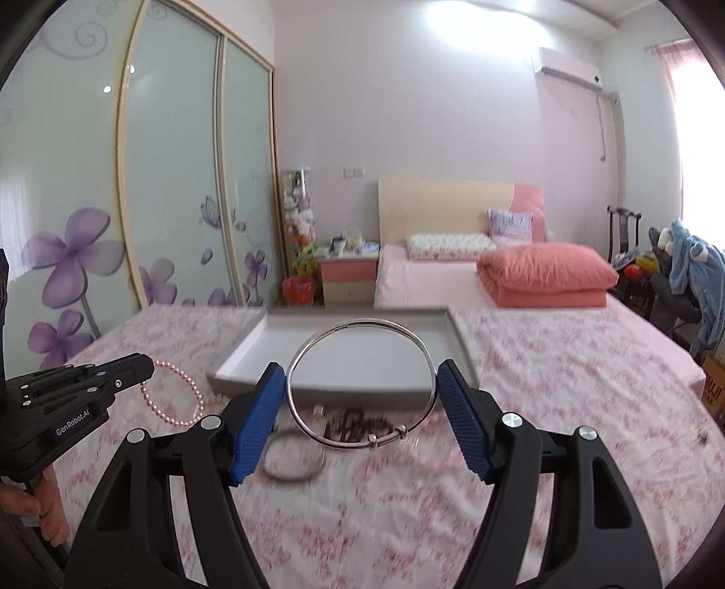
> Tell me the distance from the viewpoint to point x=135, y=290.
2.8 ft
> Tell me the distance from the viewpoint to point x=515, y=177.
6.7 ft
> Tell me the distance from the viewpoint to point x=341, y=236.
7.7 ft
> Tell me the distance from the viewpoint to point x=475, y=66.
5.6 ft
